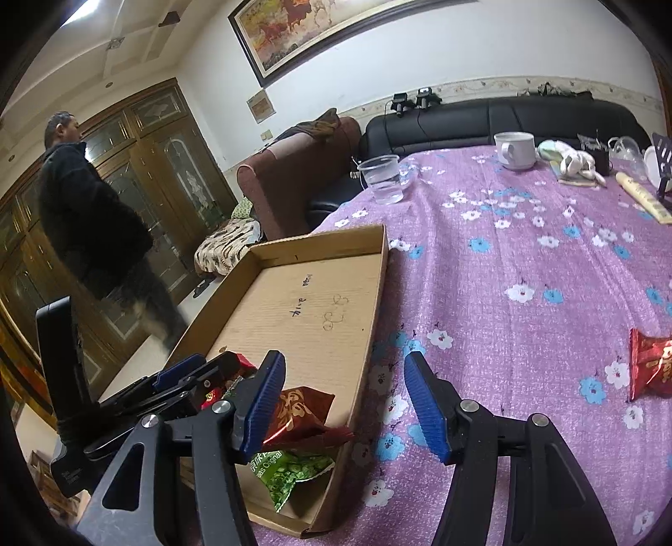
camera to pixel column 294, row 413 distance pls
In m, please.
0.118 meters from the camera.
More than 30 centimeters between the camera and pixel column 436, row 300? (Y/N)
N
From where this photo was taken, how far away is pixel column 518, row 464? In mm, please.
It's roughly 54 millimeters from the lens.
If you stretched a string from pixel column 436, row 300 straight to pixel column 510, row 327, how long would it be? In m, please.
Best guess: 0.068 meters.
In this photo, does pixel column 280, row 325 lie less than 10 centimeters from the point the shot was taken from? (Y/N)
N
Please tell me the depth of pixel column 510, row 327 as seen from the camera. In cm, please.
Depth: 17.1 centimeters.
